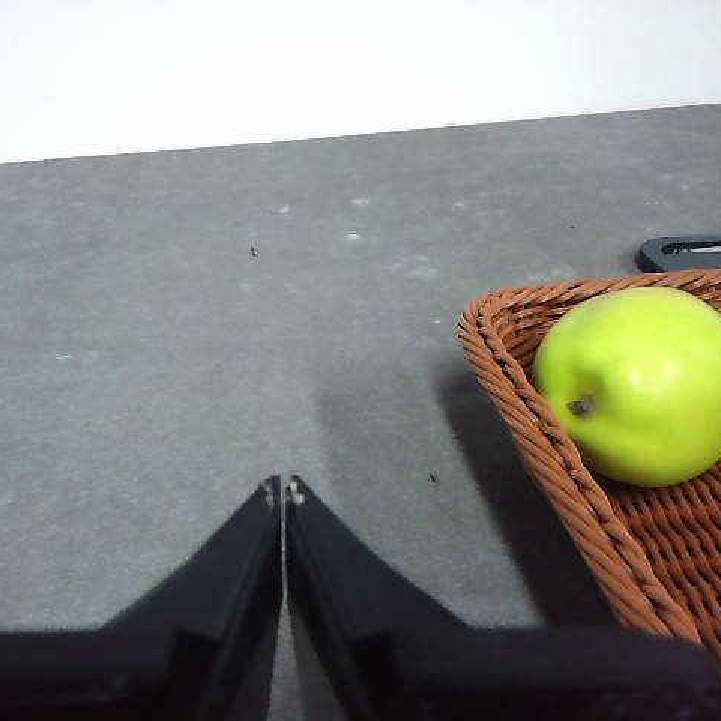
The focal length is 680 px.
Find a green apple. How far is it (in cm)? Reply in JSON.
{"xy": [643, 383], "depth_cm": 22.9}
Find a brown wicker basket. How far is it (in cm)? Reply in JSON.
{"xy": [543, 436], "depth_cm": 21.9}
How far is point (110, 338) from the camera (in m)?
0.41
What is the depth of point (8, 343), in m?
0.41
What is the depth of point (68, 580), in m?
0.27
